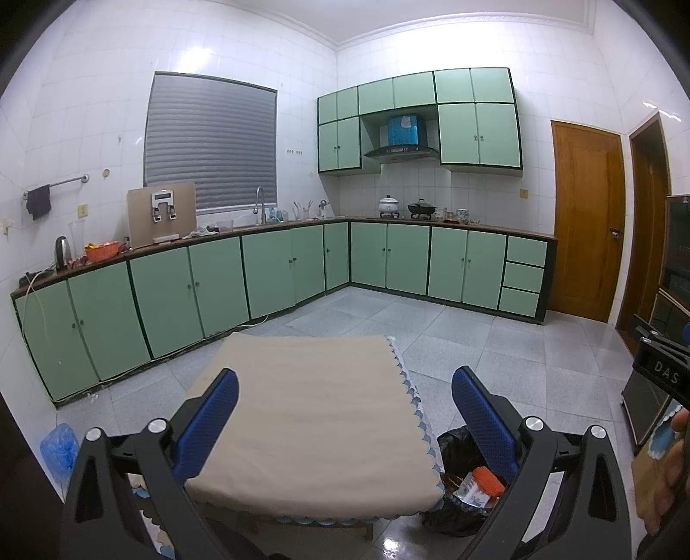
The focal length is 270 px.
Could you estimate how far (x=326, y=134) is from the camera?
276.0 cm

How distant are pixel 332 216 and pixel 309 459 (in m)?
3.195

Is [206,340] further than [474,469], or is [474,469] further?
[206,340]

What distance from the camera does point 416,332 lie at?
1906mm

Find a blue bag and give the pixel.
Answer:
(58,446)

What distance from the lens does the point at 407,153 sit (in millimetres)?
2288

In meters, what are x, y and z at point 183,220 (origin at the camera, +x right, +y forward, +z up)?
(-1.170, 1.597, 0.521)

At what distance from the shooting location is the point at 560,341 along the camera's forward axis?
154.3 centimetres

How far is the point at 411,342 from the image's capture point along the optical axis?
1.774 metres

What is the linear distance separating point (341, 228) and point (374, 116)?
1339mm

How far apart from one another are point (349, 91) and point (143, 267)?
276.3 centimetres

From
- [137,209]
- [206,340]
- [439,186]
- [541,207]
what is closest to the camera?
[137,209]

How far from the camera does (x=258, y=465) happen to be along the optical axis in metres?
0.372

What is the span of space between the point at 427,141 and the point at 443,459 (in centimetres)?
293.0

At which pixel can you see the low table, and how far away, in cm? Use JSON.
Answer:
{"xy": [311, 414], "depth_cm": 51.0}

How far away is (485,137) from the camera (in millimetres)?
1784

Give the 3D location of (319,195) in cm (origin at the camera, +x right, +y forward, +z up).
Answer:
(-31.4, 308.5, 118.8)

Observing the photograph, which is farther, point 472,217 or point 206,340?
point 472,217

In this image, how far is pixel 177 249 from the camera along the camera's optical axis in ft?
4.708
